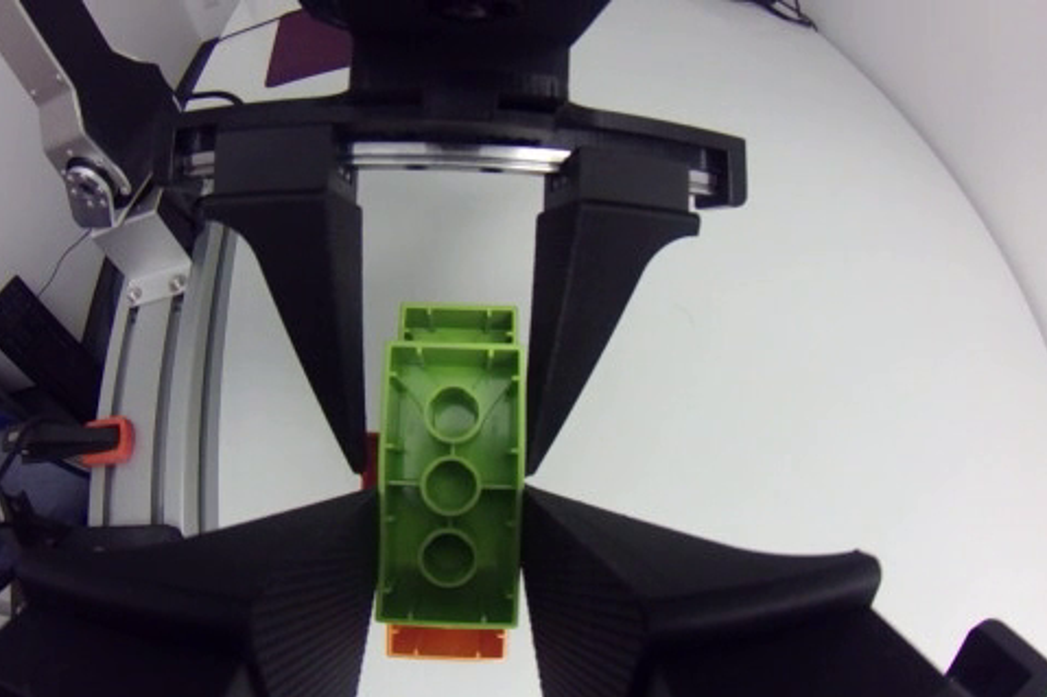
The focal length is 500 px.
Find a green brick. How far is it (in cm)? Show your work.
Location: (455, 368)
Endpoints: (379, 464), (523, 466)
Size in the image = √((523 − 379)² + (466 − 464)²) = 144 px
Actual size ≈ 3.4 cm
Depth = focal length × actual size / size in the image = 500 × 3.4 / 144 = 11.8 cm
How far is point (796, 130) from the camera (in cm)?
39.8
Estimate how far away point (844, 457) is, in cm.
25.2
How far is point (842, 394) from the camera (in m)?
0.27
